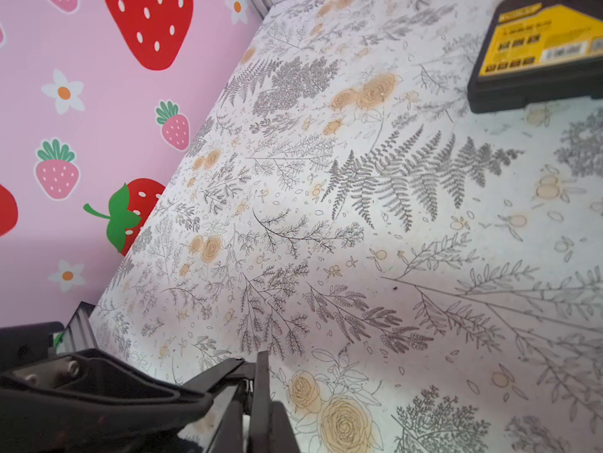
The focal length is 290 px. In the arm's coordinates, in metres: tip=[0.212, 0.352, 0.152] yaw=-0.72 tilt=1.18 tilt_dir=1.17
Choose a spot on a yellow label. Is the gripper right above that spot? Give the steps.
Yellow label: pixel (554, 37)
Where the gripper would land: (256, 420)
Gap right in the picture ≈ 0.178 m
Gap up in the picture ≈ 0.213 m
Picture right, in the arm's axes = (cos(yaw), sin(yaw)) = (cos(-0.72), sin(-0.72)) = (0.752, -0.659)
Picture up, in the arm's axes = (-sin(yaw), cos(yaw)) = (0.659, 0.752)
Move = gap right × picture right + gap up × picture up = 0.178 × (0.752, -0.659) + 0.213 × (0.659, 0.752) = (0.274, 0.043) m
New position = tip + move = (0.212, 0.352) + (0.274, 0.043) = (0.486, 0.395) m
Length of the move = √(0.274² + 0.043²) = 0.277 m
Lined up (within 0.02 m)? 0.277 ≥ 0.02, so no
